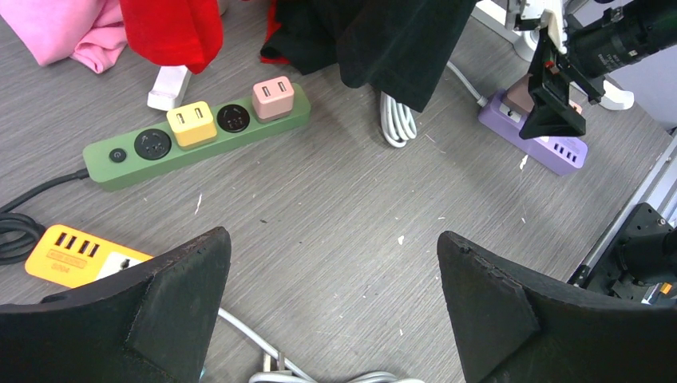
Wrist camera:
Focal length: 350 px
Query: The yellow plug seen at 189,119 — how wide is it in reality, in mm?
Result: 39
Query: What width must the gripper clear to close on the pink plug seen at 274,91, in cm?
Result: 4.5
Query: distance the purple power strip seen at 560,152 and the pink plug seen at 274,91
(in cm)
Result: 40.9
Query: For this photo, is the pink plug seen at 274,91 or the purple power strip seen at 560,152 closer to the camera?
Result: pink plug
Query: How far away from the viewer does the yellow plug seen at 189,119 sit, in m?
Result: 0.332
